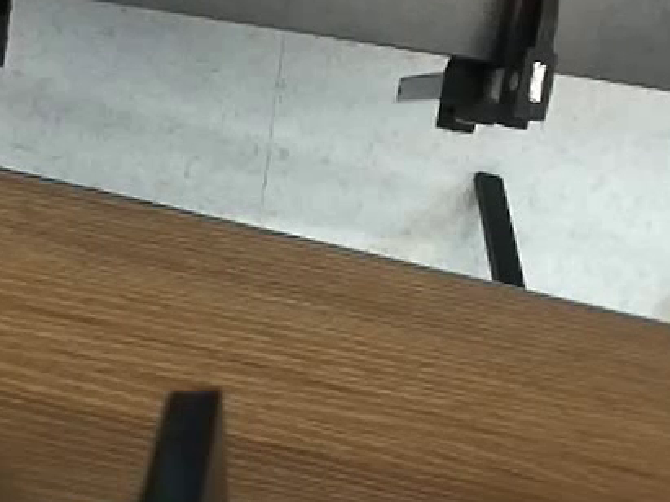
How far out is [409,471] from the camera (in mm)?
632

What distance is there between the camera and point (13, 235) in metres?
0.588

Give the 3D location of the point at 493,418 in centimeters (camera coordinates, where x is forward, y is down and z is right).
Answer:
(63.7, 9.0, 8.5)

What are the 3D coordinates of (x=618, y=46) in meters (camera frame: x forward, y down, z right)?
(0.627, -0.107, 0.148)

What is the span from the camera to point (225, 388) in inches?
24.13

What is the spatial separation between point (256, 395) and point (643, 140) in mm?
890

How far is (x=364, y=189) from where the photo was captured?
1342 millimetres

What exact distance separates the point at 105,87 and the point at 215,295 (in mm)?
725

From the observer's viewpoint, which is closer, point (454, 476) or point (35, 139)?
point (454, 476)

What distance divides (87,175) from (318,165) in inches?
9.87

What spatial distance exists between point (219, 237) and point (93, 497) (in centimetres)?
14.7

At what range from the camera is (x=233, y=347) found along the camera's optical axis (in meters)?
0.611

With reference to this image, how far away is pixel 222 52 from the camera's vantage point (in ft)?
4.246

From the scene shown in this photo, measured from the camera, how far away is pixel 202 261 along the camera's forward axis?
23.79 inches

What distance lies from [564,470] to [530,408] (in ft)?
0.136

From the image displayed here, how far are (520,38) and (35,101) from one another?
0.782 metres

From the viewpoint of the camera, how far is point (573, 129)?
4.496ft

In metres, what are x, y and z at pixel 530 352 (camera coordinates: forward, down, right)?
(0.637, 0.055, 0.105)

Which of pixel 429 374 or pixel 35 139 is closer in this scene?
pixel 429 374

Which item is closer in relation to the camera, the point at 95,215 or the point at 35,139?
the point at 95,215

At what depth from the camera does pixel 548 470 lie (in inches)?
25.42
